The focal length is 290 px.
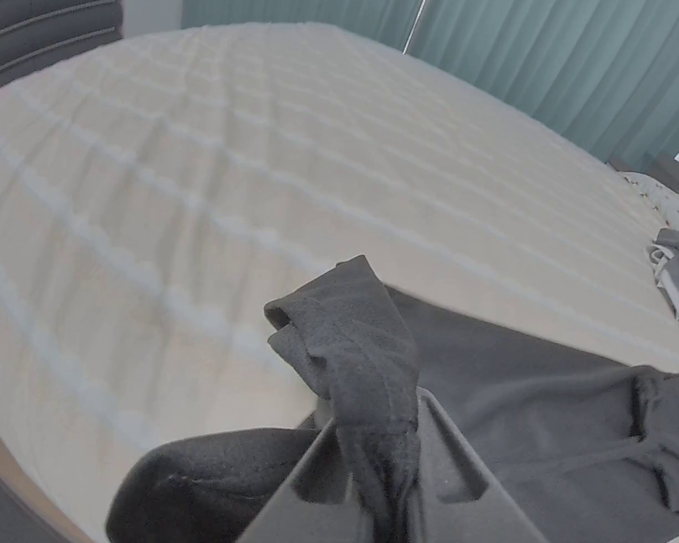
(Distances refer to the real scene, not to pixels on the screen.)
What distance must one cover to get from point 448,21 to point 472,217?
1424 mm

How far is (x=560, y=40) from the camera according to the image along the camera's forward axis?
0.858m

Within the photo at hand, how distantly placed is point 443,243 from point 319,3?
1730 millimetres

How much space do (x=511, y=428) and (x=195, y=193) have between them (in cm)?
30.1

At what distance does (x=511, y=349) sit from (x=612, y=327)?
0.710 ft

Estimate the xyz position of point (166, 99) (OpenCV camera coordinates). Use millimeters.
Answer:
(-237, -218, 318)

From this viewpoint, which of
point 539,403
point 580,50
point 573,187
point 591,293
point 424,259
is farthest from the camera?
point 580,50

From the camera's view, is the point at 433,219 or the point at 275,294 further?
the point at 433,219

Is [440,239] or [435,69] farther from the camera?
[435,69]

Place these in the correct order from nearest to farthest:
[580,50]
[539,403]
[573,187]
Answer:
[539,403] < [573,187] < [580,50]

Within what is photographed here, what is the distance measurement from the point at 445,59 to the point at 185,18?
183.8 centimetres

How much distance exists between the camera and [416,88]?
0.633m

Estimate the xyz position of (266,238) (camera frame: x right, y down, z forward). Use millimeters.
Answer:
(-59, -26, 230)

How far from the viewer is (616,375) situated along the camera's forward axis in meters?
0.177

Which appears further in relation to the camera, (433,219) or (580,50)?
(580,50)

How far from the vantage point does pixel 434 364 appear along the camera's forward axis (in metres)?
0.173

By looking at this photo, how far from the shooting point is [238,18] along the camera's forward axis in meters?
1.410

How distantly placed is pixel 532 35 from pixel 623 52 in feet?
1.659

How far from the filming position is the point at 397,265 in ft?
0.801

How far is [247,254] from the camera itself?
0.216 meters

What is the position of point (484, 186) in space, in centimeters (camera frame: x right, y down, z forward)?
(20.9, -12.4, 37.4)

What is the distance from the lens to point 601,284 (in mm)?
302

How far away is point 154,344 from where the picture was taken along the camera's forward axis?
0.529 ft
